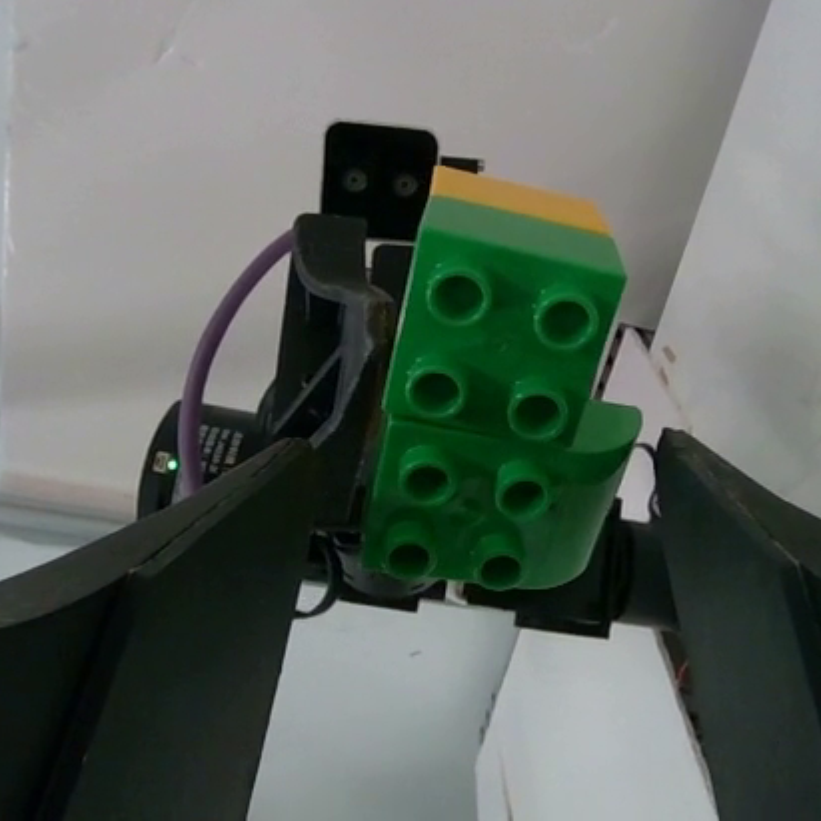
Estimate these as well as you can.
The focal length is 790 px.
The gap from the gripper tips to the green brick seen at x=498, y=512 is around 2 cm.
